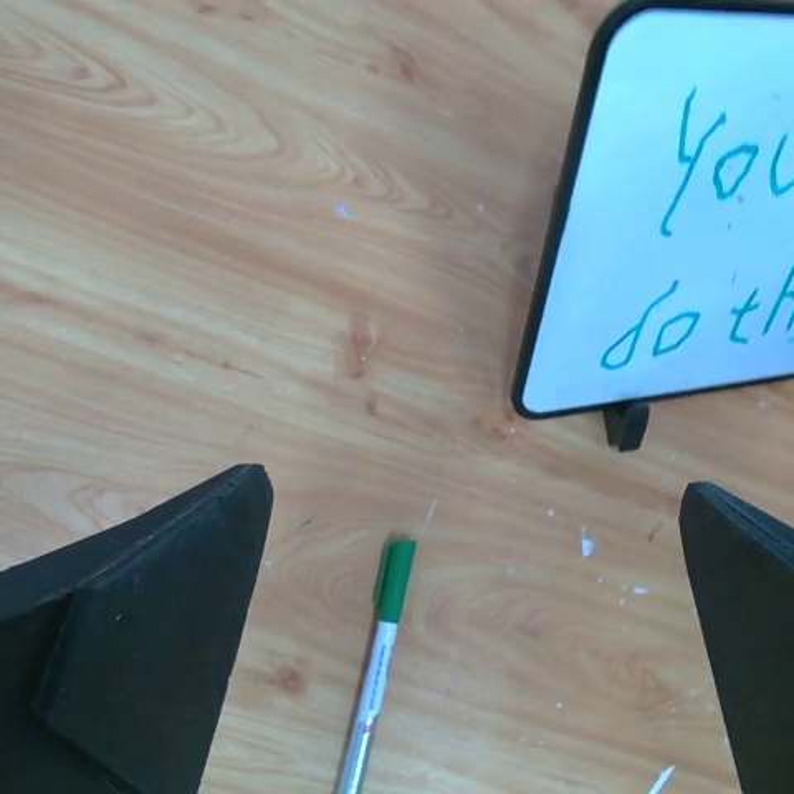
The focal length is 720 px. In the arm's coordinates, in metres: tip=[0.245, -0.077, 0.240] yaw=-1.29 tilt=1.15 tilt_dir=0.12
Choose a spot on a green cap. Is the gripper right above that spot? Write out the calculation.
Green cap: pixel (397, 558)
Going straight down, the gripper lands at: (326, 547)
Error right in the image ≈ 0.035 m
Error up in the image ≈ -0.005 m
Image right, in the arm's axes = (cos(yaw), sin(yaw)) = (cos(-1.29), sin(-1.29)) = (0.277, -0.961)
Image up, in the arm's axes = (-sin(yaw), cos(yaw)) = (0.961, 0.277)
Move = error right × image right + error up × image up = 0.035 × (0.277, -0.961) + (-0.005) × (0.961, 0.277) = (0.005, -0.035) m
Goal = tip + move = (0.245, -0.077) + (0.005, -0.035) = (0.250, -0.112) m
Distance to move = √(0.005² + (-0.035)²) = 0.035 m
Lined up (within 0.02 m)? 0.035 ≥ 0.02, so no
